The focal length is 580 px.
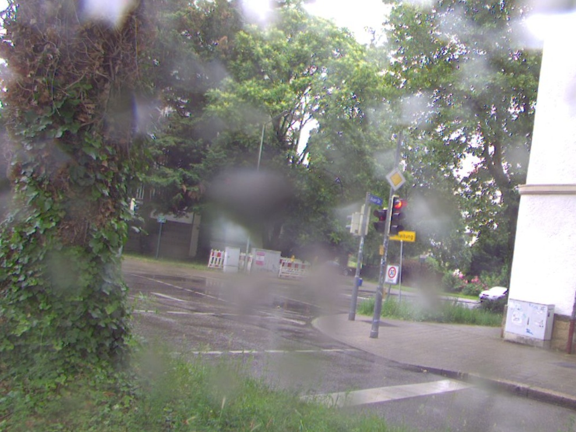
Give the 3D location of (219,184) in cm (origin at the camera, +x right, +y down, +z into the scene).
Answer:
(-378, -170, 3442)

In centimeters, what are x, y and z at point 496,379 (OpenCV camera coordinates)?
(334, 252, 873)

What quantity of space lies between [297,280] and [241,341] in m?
25.8

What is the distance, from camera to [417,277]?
53139mm

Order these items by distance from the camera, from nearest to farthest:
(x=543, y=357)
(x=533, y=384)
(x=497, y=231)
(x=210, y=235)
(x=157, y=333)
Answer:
(x=533, y=384)
(x=157, y=333)
(x=543, y=357)
(x=497, y=231)
(x=210, y=235)

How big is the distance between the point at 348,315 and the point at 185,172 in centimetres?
1724

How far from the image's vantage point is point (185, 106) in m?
37.0

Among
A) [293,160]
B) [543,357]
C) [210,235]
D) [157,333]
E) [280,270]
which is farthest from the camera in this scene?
[210,235]

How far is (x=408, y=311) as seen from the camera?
683 inches

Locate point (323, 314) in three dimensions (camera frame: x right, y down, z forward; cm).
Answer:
(115, 300, 1814)

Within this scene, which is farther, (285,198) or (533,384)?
(285,198)

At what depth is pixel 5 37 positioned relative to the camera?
4657 mm

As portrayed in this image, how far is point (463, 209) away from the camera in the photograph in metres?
20.5

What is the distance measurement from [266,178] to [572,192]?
78.4ft

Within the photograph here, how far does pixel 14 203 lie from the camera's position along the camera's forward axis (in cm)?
4450

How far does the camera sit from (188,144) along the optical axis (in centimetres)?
3420

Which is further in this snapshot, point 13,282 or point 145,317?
point 145,317

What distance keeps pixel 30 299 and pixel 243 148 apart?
113 feet

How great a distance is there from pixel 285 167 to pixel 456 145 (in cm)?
1584

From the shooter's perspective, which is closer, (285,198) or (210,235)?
(285,198)

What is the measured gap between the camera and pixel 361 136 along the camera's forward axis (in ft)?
118

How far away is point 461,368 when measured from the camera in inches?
377

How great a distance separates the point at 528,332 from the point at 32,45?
12015 mm
